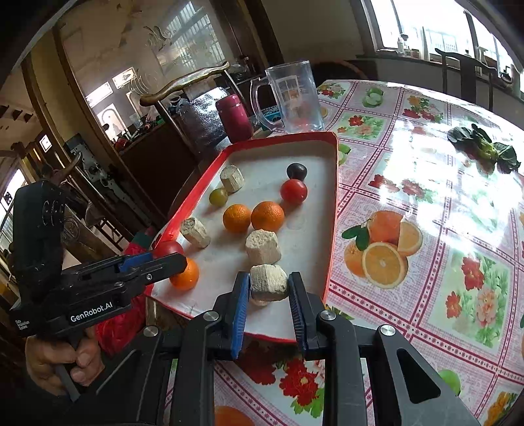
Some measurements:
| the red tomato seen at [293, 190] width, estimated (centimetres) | 3.2 |
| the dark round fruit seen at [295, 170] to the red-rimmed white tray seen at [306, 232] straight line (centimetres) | 9.3 |
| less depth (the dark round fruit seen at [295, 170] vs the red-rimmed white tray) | red-rimmed white tray |
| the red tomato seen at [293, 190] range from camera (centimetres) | 22.7 |
